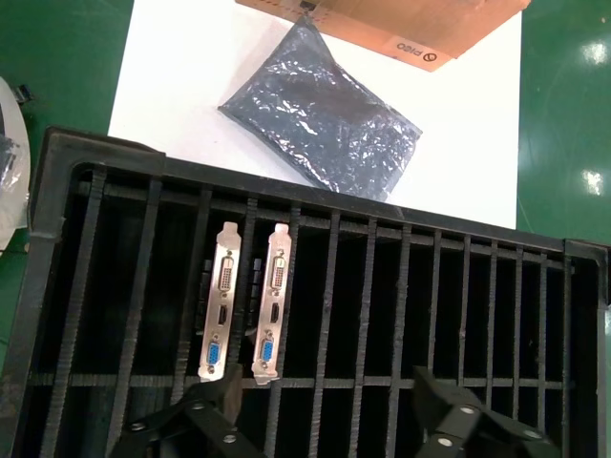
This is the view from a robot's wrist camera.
Find the distance between point (x=399, y=195) and the camera. Use metres.
0.517m

Find the distance between the graphics card located at (x=269, y=305) and the camera. Use metres.
0.298m

Find the distance between point (x=109, y=92) and the camera. Use metres.
1.029m

Find the distance between point (x=93, y=280) and the camera. Use metres.
0.297m

